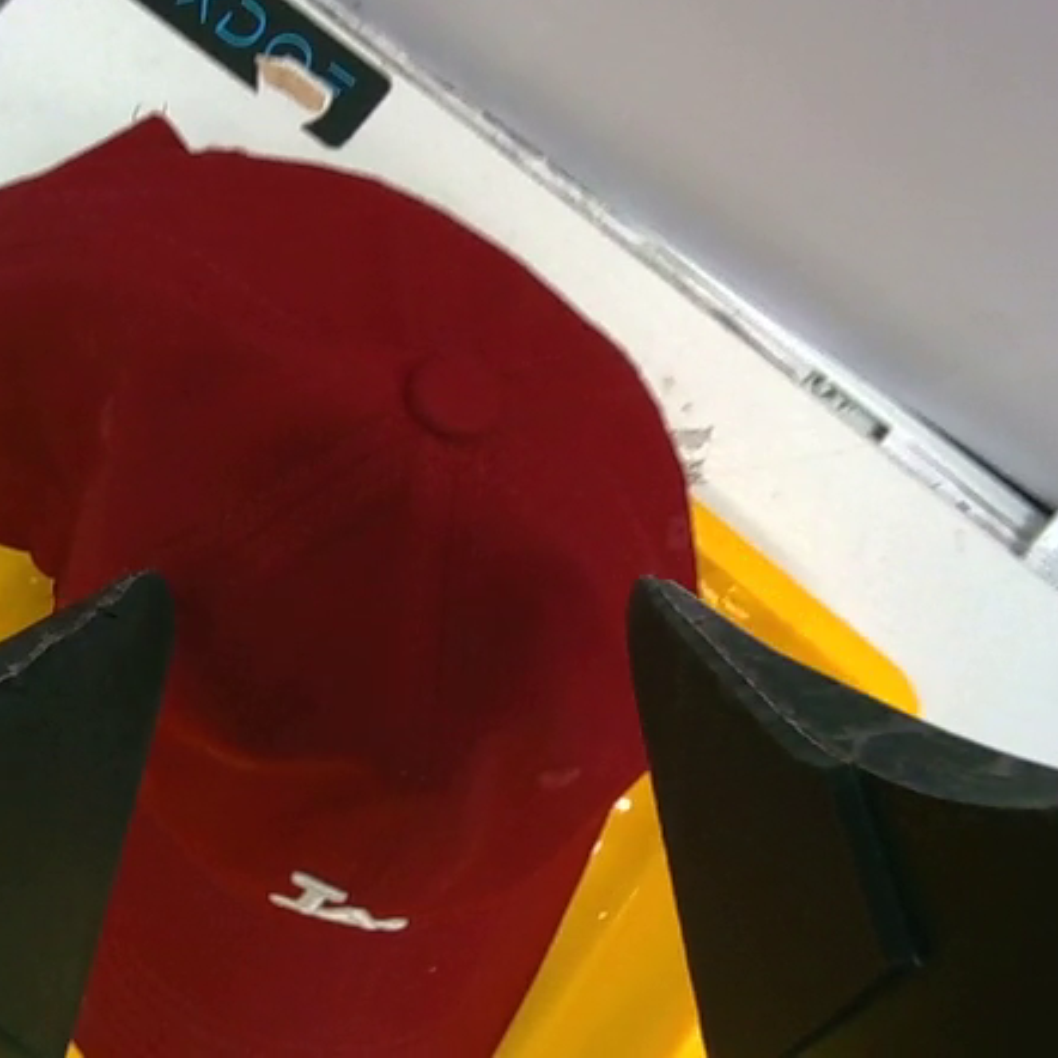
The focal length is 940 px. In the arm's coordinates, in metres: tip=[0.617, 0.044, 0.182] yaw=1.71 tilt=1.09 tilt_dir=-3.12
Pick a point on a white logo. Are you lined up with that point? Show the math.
White logo: pixel (321, 901)
Spot straight below the gripper: (384, 603)
Error right in the image ~ -0.005 m
Error up in the image ~ -0.058 m
Image right, in the arm's axes = (cos(yaw), sin(yaw)) = (cos(1.71), sin(1.71)) = (-0.139, 0.990)
Image up, in the arm's axes = (-sin(yaw), cos(yaw)) = (-0.990, -0.139)
Move = error right * image right + error up * image up = -0.005 * (-0.139, 0.990) + (-0.058) * (-0.990, -0.139) = (0.058, 0.003) m
New position = tip + move = (0.617, 0.044) + (0.058, 0.003) = (0.675, 0.047) m
Length of the move = sqrt(0.058**2 + 0.003**2) = 0.058 m
Lined up (within 0.02 m)? 0.058 >= 0.02, so no
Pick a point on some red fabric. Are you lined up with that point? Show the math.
Red fabric: pixel (259, 381)
Spot straight below the gripper: (384, 603)
Error right in the image ~ -0.022 m
Error up in the image ~ 0.037 m
Image right, in the arm's axes = (cos(yaw), sin(yaw)) = (cos(1.71), sin(1.71)) = (-0.139, 0.990)
Image up, in the arm's axes = (-sin(yaw), cos(yaw)) = (-0.990, -0.139)
Move = error right * image right + error up * image up = -0.022 * (-0.139, 0.990) + 0.037 * (-0.990, -0.139) = (-0.034, -0.027) m
New position = tip + move = (0.617, 0.044) + (-0.034, -0.027) = (0.583, 0.017) m
Length of the move = sqrt((-0.034)**2 + (-0.027)**2) = 0.043 m
Lined up (within 0.02 m)? 0.043 >= 0.02, so no
